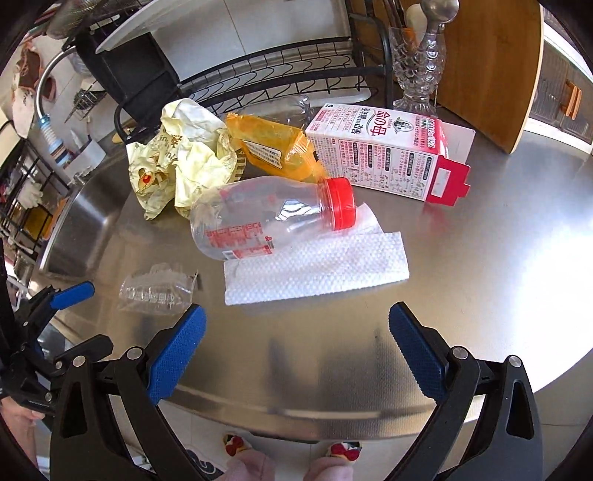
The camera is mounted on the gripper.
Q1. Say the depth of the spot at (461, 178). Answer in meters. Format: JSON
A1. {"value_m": 0.136}

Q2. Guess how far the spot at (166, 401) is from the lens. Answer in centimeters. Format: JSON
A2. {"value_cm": 14.0}

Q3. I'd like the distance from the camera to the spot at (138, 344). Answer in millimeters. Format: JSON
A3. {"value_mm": 173}

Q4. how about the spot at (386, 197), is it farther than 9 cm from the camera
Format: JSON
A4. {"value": true}

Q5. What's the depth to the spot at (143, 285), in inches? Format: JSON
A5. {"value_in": 8.2}

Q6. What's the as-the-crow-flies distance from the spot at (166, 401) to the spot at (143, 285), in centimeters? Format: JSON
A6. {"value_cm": 12.7}

